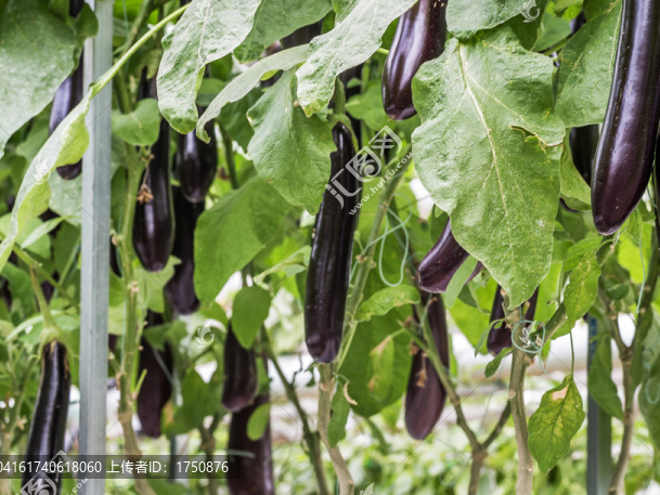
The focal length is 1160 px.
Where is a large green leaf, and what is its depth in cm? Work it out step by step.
Position in the image: (493, 154)
Opposite edges: (474, 39), (519, 299)
Size in the image = √((519 − 474)² + (299 − 39)²) = 264 px
Real size ≈ 20.5 cm
Distance from the camera = focal length × real size / size in the image = 1160 × 20.5 / 264 = 90.1 cm
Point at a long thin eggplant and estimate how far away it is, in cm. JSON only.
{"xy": [634, 82], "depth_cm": 88.6}
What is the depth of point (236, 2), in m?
0.96
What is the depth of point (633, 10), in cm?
90.1
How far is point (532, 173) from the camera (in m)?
0.90
